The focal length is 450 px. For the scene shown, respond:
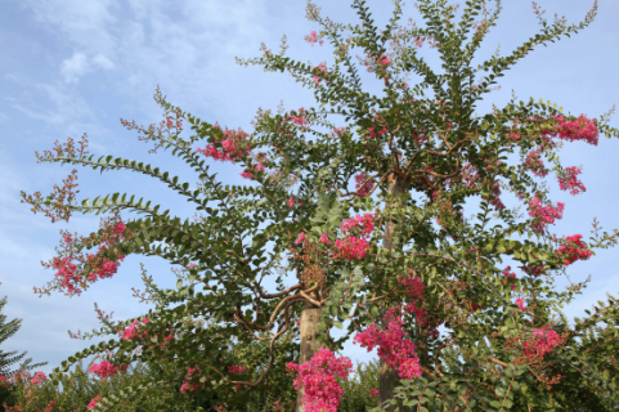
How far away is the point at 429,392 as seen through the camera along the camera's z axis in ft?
8.27

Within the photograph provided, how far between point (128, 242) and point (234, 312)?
1128mm

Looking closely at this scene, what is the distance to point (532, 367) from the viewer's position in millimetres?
2572

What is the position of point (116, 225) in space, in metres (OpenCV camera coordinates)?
(-1.29, 0.13, 2.94)

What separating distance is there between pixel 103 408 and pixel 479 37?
14.8ft

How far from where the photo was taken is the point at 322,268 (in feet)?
9.95

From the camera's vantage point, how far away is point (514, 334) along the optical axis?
267 cm

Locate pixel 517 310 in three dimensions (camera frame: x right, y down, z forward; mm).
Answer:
(1349, 682, 2932)

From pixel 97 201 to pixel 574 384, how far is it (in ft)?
12.3

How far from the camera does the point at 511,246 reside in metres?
3.20

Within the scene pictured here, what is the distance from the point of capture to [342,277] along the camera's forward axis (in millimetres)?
2696

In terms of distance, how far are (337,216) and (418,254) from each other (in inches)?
23.6

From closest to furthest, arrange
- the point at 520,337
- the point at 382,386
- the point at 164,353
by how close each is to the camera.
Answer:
the point at 520,337, the point at 164,353, the point at 382,386

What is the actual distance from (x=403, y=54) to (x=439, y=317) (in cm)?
273

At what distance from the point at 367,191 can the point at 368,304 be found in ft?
6.94

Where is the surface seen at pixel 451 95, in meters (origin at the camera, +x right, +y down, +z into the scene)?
(1.38, -1.07, 4.43)

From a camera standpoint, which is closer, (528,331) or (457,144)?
(528,331)

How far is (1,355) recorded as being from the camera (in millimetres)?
8319

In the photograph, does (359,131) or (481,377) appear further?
(359,131)

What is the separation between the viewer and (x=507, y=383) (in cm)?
251

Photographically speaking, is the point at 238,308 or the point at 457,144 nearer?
the point at 238,308

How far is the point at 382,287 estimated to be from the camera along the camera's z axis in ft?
10.4

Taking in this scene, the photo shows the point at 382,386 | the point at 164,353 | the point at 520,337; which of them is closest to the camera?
the point at 520,337
